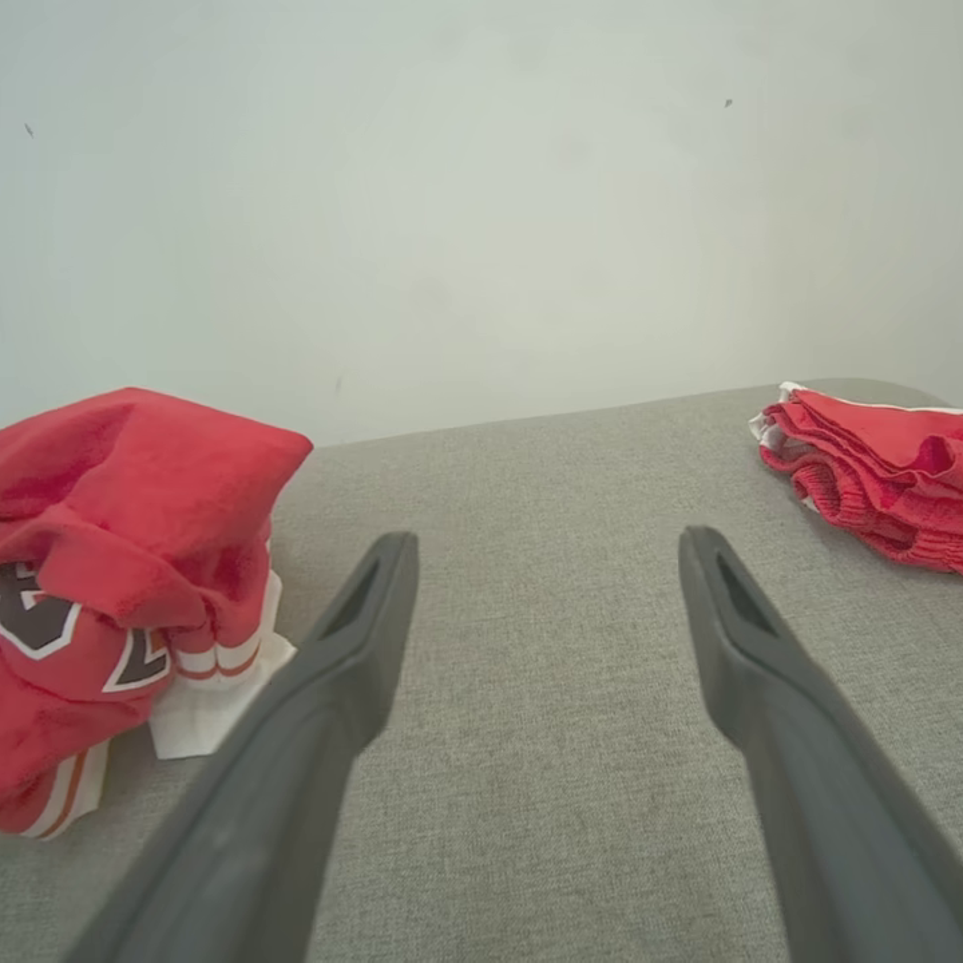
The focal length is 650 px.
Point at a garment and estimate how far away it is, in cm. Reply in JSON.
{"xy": [103, 563], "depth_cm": 18.5}
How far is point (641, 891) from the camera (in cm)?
18.7
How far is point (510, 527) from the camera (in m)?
0.340
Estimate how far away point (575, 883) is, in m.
0.190
